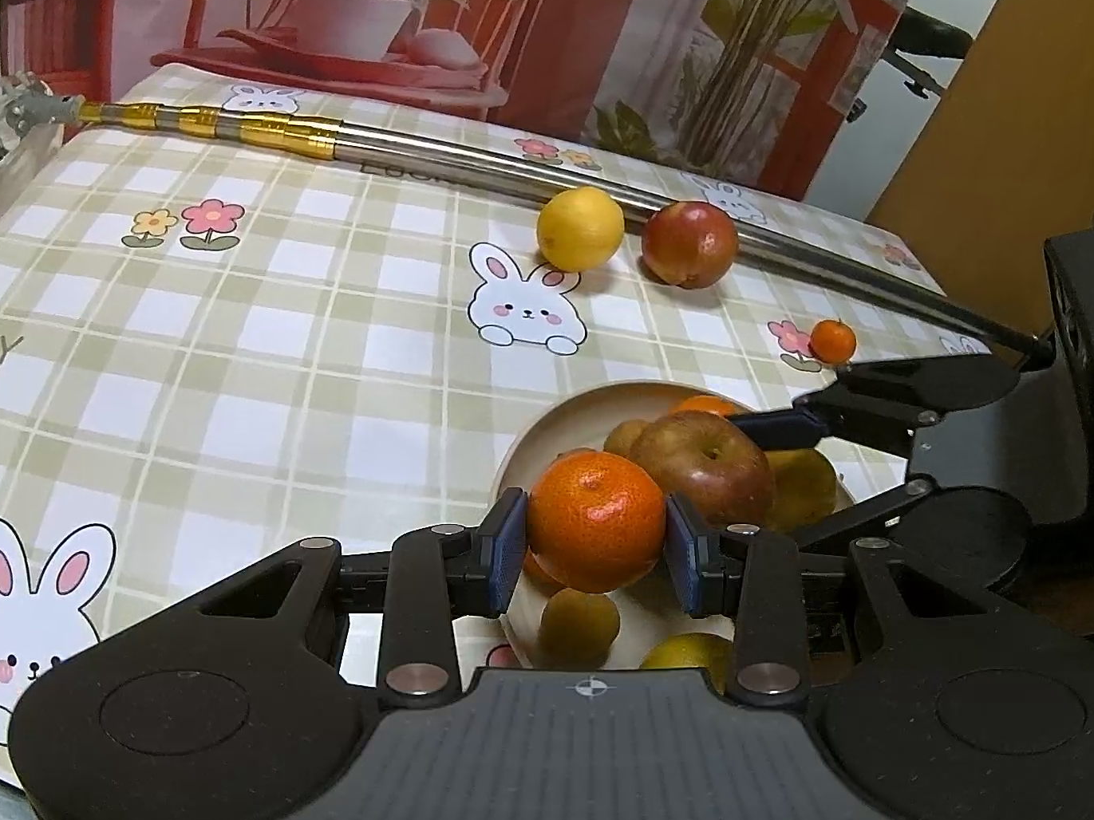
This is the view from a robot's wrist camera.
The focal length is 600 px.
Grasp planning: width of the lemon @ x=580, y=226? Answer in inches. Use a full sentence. The real width of the lemon @ x=580, y=226 is roughly 2.2 in.
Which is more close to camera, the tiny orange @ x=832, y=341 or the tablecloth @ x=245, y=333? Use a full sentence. Between the tiny orange @ x=832, y=341 and the tablecloth @ x=245, y=333, the one more in the foreground is the tablecloth.
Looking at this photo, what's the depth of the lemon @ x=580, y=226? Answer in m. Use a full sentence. The depth of the lemon @ x=580, y=226 is 0.362 m.
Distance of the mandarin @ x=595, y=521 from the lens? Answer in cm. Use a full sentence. From the viewpoint of this photo, the mandarin @ x=595, y=521 is 13.5 cm away.
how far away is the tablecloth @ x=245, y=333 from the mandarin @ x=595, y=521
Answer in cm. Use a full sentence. A string stretched from the mandarin @ x=595, y=521 to the tablecloth @ x=245, y=333 would measure 22.3 cm.
